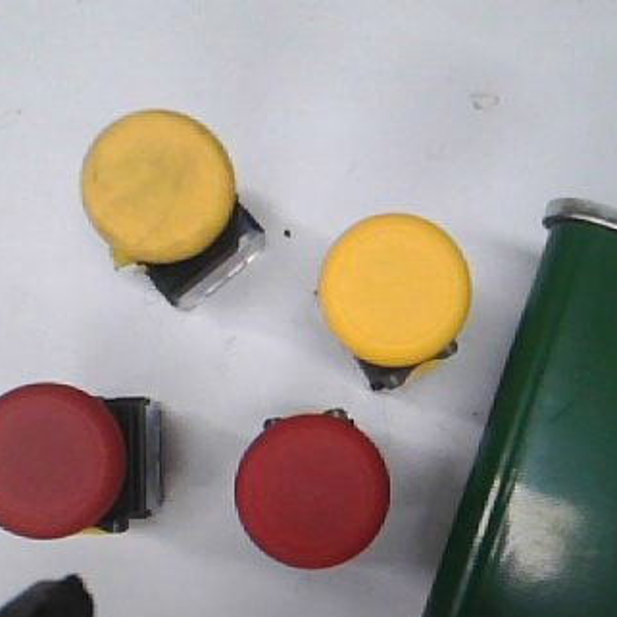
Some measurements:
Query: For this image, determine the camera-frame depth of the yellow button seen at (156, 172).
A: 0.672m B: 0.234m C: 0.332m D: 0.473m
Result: B
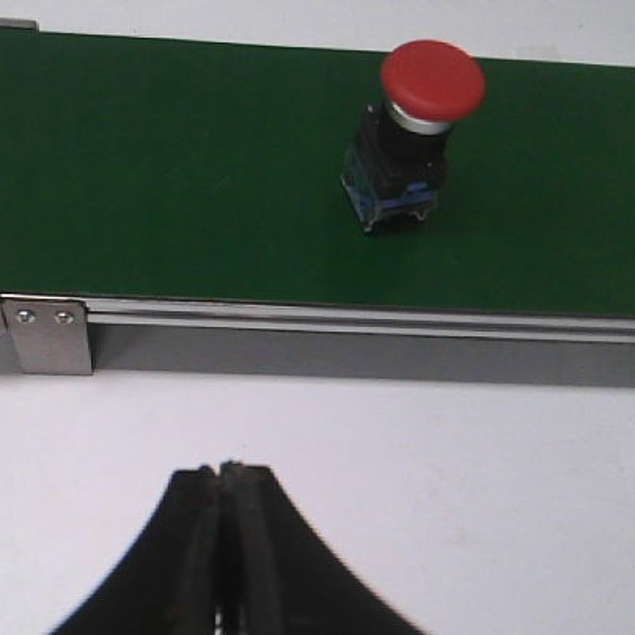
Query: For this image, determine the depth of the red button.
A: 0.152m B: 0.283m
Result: B
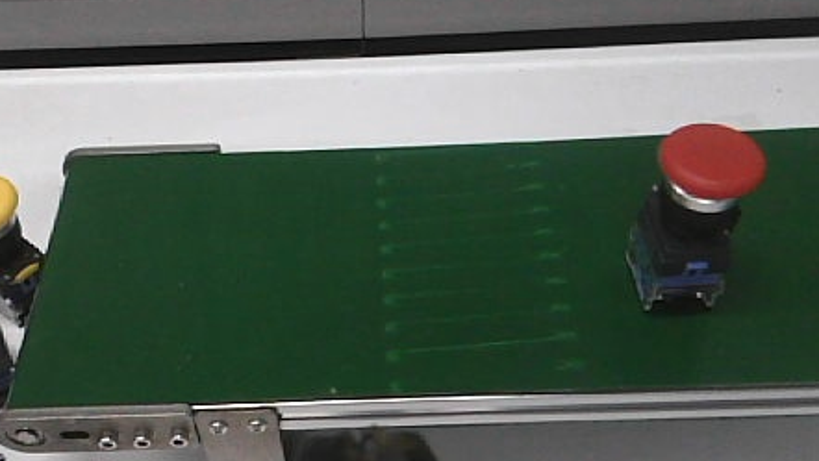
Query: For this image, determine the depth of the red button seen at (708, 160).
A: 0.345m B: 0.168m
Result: A
